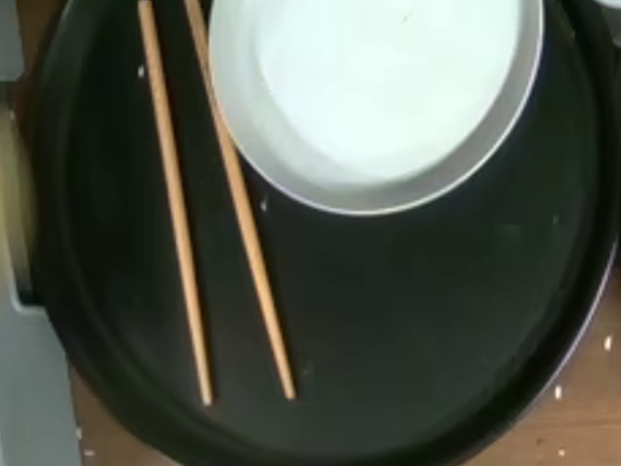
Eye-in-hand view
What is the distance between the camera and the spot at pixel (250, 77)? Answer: Estimated at 48.5 centimetres.
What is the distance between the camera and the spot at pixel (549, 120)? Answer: Estimated at 41.8 centimetres.
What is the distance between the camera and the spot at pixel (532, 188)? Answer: Estimated at 42.3 centimetres.
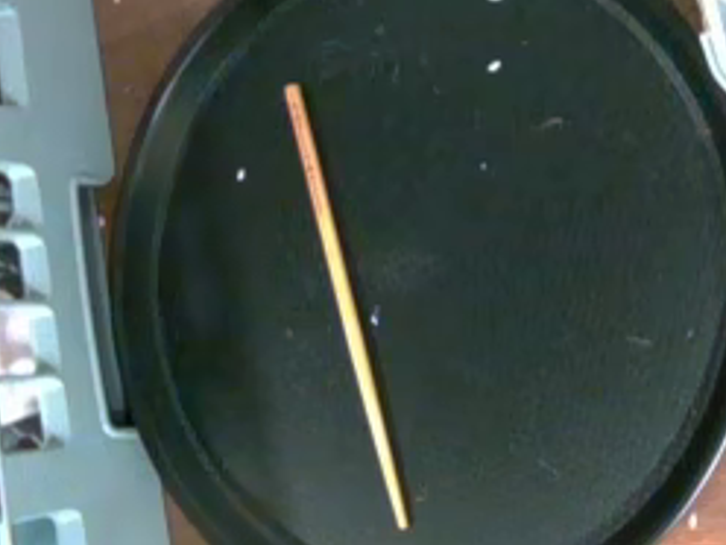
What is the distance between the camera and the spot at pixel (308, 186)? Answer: Estimated at 51.5 centimetres.
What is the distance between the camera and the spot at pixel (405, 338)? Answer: Estimated at 48.3 centimetres.
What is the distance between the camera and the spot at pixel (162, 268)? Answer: Estimated at 56.8 centimetres.
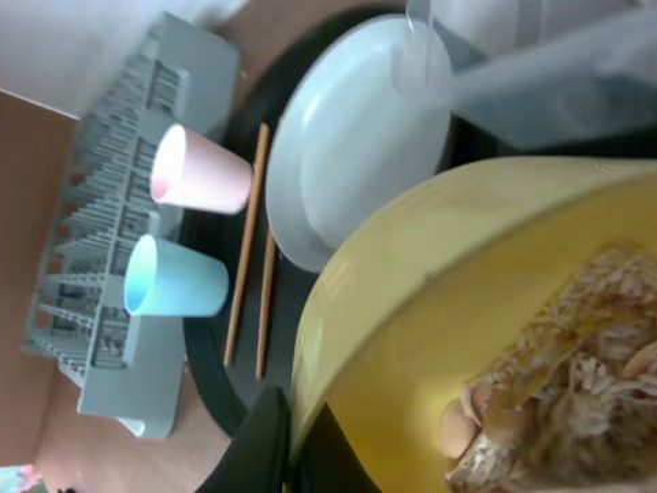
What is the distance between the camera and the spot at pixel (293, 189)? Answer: Estimated at 38.3 centimetres.
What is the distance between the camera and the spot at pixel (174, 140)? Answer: Estimated at 42.7 centimetres.
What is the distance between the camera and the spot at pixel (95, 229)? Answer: Estimated at 75.1 centimetres.
